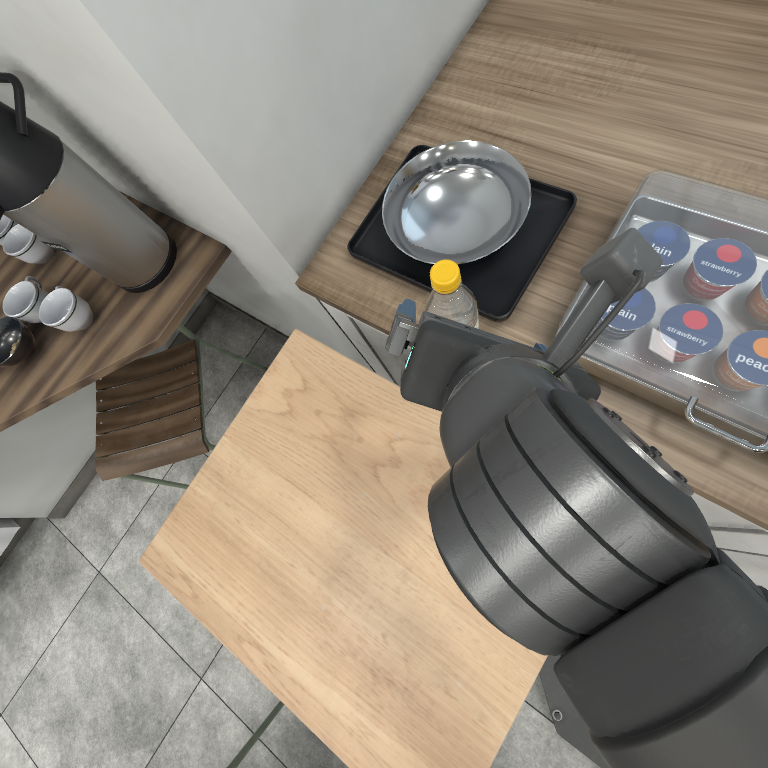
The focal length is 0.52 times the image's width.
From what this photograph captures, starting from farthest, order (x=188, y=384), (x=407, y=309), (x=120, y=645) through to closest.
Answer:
1. (x=120, y=645)
2. (x=188, y=384)
3. (x=407, y=309)

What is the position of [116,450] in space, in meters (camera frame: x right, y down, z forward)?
(-0.807, 0.200, 1.265)

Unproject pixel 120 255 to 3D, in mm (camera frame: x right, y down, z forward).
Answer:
(-477, -232, 759)

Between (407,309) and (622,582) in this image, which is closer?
(622,582)

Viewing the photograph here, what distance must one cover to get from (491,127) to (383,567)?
2.460 feet

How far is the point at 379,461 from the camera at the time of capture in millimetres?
634

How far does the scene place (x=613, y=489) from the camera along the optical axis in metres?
0.111

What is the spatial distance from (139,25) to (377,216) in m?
0.412

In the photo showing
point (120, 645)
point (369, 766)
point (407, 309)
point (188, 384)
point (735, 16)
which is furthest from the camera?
point (120, 645)

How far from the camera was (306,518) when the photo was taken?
2.082ft

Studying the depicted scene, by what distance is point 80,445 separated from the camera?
1.672 metres

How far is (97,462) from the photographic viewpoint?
126.1 centimetres

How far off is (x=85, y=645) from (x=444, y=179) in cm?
201.1

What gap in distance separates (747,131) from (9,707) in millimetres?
2699

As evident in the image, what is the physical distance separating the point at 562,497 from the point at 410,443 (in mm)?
517

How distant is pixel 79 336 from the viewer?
859mm

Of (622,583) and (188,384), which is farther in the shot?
(188,384)

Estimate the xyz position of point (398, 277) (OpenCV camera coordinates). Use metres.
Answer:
(0.024, -0.173, 0.683)

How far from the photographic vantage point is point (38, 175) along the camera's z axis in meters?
0.606

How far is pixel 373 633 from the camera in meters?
0.568

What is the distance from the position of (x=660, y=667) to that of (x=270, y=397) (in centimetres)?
65.6

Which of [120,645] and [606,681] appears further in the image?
[120,645]

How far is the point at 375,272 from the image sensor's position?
2.322 ft
